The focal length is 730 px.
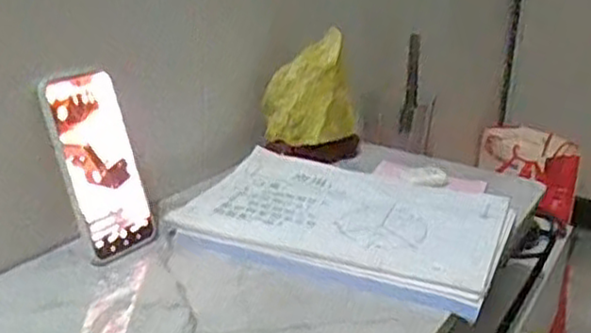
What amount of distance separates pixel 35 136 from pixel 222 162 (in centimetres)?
47.1

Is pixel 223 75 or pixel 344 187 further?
pixel 223 75

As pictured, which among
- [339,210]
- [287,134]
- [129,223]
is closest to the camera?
[129,223]

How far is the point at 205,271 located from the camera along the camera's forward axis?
0.63m

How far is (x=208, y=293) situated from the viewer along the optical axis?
23.51 inches

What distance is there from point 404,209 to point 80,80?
13.37 inches

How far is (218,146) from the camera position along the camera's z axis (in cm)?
105.5

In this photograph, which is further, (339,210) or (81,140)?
(339,210)

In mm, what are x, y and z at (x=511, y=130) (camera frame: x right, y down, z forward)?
(580, -96, 1951)

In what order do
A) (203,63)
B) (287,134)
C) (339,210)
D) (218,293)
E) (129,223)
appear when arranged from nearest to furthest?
(218,293), (129,223), (339,210), (287,134), (203,63)

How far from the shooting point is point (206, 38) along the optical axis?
97.6 centimetres

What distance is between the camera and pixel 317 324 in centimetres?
56.9

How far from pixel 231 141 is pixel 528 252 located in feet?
1.61

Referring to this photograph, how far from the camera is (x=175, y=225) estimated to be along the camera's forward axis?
0.69 meters

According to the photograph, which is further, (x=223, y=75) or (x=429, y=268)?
(x=223, y=75)

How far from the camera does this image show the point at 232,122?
103.8cm

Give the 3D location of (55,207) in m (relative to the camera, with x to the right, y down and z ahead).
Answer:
(-0.203, 0.034, 0.623)

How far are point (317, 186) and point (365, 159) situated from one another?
17.7 centimetres

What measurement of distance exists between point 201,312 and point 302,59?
1.340ft

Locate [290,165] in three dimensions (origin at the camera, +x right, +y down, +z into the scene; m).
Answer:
(-0.005, -0.001, 0.842)

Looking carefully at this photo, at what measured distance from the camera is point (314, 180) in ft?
2.65

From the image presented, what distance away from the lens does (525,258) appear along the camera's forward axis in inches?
43.53

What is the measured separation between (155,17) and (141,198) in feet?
1.24
